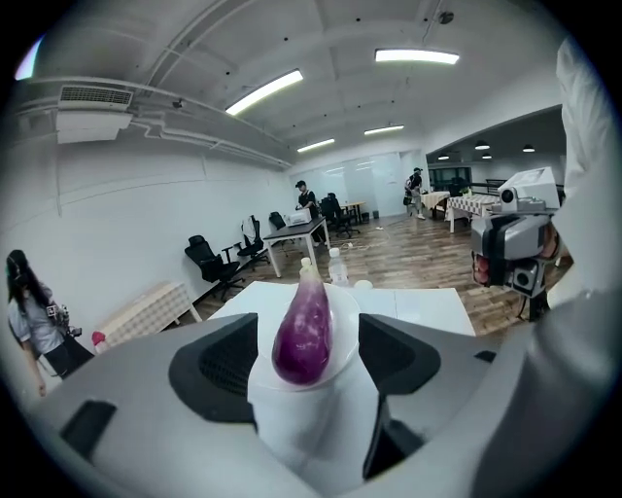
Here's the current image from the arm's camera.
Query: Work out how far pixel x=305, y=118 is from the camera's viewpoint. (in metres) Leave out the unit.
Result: 3.63
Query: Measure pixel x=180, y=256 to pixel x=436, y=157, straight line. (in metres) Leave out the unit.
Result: 7.32
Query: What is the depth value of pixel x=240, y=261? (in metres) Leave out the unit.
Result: 3.26
